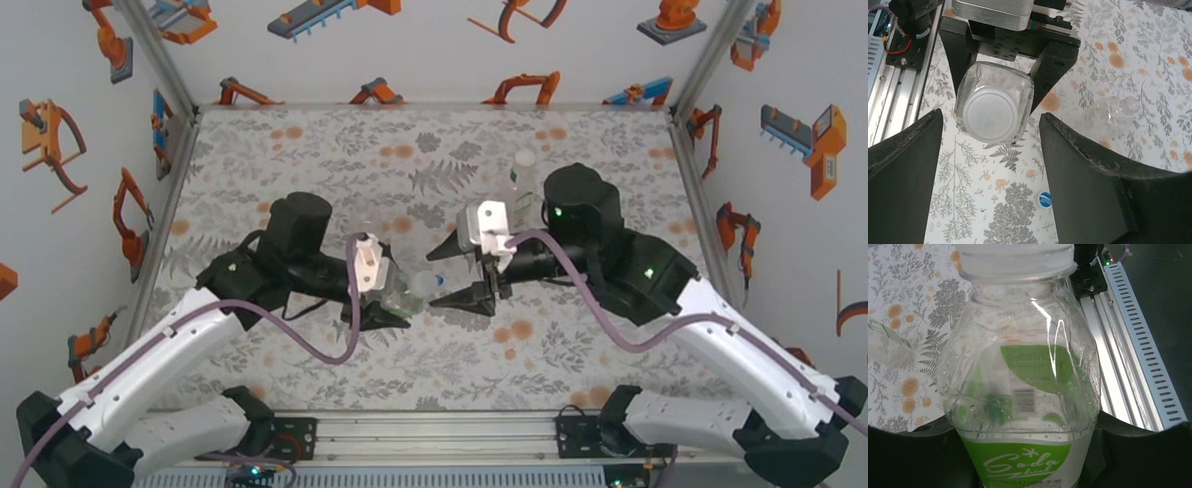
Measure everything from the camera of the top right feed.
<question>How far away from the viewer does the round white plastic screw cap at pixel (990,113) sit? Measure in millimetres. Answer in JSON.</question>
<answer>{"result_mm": 153}</answer>
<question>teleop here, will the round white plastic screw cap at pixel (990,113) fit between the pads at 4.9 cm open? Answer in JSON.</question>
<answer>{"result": true}</answer>
